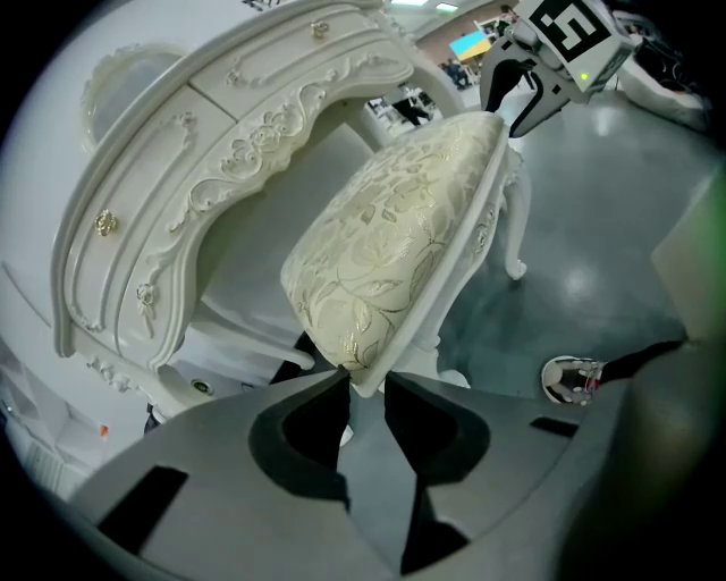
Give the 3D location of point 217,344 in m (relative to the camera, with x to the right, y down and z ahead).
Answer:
(-0.573, 0.217, 0.523)

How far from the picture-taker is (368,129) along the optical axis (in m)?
0.514

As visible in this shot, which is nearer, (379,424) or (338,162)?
(379,424)

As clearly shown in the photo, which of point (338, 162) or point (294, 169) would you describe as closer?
point (294, 169)

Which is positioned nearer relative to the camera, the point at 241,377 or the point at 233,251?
the point at 233,251

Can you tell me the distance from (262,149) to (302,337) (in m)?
0.718

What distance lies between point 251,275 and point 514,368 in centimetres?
83.3

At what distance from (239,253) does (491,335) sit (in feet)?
2.631

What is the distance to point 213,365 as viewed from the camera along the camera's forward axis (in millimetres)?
509

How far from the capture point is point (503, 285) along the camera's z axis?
405 mm

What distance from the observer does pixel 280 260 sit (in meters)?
0.600

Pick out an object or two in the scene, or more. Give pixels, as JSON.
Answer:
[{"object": "carved dressing table", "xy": [227, 149]}]

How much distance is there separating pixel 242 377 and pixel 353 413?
0.491 metres

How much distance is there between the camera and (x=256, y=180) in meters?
0.179

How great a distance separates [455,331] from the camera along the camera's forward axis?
0.434m

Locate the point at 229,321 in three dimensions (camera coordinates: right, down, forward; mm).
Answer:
(-486, 119, 514)

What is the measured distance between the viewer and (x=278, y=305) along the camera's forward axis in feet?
2.124

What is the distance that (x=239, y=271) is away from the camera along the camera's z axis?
52.8 cm
